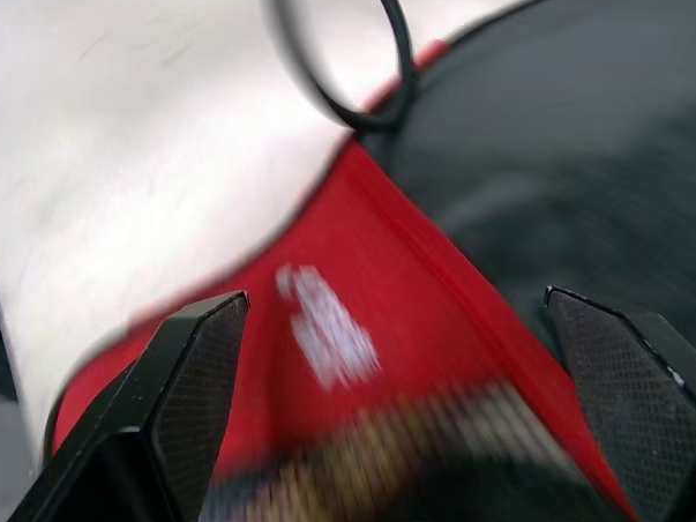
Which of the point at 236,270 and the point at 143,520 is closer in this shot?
the point at 143,520

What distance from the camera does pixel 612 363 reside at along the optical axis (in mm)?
78

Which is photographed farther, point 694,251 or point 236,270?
point 236,270

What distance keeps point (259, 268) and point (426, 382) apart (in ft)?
0.207

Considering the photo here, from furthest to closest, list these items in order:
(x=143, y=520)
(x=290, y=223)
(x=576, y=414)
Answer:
(x=290, y=223)
(x=576, y=414)
(x=143, y=520)

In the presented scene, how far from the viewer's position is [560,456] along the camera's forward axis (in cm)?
8.9

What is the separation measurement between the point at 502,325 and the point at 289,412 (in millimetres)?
54

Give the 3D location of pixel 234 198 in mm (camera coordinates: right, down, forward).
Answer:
(-42, -24, 171)

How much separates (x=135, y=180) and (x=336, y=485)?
0.157m

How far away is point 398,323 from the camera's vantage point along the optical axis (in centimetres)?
11.4

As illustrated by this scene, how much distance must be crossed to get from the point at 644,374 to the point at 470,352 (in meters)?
0.041

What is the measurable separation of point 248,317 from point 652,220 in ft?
0.328

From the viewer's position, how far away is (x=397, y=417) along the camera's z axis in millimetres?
98

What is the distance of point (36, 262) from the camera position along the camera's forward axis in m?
0.184

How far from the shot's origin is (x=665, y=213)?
4.16 inches

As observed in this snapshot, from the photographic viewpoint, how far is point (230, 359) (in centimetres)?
9.2

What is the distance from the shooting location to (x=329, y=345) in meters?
0.109

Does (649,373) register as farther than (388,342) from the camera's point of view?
No

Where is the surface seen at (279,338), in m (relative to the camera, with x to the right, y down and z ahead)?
(-0.017, 0.019, 0.112)

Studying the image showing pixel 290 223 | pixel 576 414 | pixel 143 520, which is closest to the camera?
pixel 143 520

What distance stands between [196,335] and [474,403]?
0.195ft

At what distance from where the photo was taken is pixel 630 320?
0.249ft

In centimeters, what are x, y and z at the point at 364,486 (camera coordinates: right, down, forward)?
(0.3, 4.7, 9.5)
